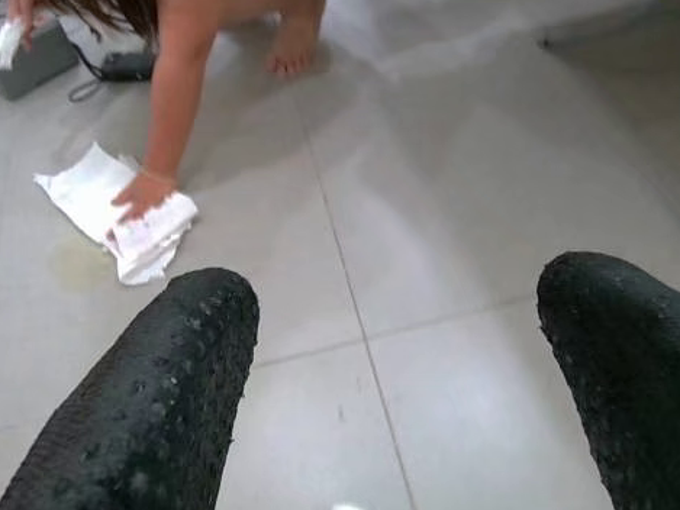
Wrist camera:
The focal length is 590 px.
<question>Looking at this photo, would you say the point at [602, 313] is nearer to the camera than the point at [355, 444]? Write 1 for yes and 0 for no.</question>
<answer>1</answer>
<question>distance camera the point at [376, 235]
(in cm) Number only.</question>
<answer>103.5</answer>
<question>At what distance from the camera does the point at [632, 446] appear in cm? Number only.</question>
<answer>7.0</answer>
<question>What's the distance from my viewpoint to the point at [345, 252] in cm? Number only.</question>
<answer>102.3</answer>
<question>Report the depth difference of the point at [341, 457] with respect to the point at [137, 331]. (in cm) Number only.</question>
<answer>77.1</answer>
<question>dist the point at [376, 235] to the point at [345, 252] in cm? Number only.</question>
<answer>6.3</answer>
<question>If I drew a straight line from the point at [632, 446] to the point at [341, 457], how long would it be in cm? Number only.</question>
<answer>82.3</answer>
